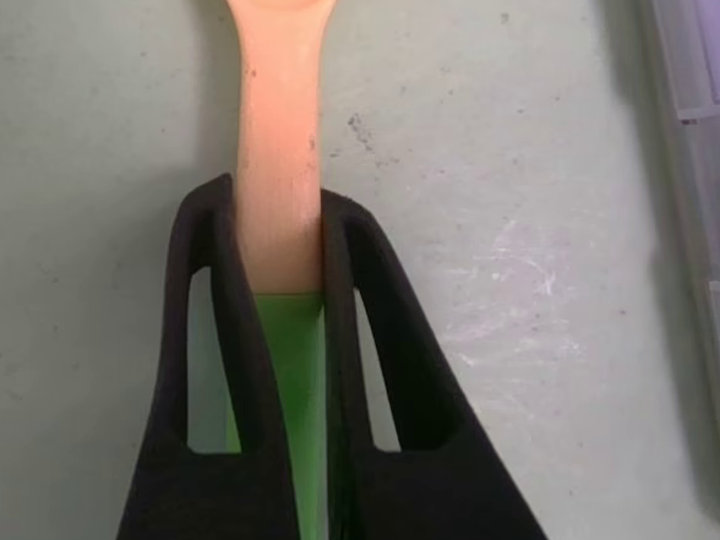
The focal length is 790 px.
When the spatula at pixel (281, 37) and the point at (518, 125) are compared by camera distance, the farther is the point at (518, 125).
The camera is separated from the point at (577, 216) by 139 millimetres.
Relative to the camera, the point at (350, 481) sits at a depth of 86 millimetres.
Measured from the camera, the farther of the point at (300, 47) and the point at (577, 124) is the point at (577, 124).
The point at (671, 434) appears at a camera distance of 147 millimetres.
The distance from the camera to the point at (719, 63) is 126 millimetres.
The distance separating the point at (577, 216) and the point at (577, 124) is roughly 15 millimetres.
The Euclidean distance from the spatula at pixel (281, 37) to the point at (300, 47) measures 3 millimetres.
